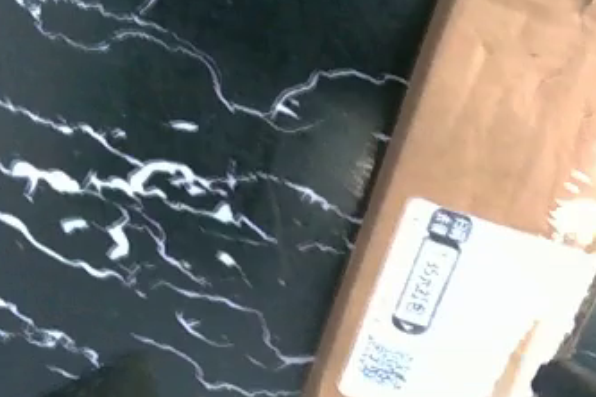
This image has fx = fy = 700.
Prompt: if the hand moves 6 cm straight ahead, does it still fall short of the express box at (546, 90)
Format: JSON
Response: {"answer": true}

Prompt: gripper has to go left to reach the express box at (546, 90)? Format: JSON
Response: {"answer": false}

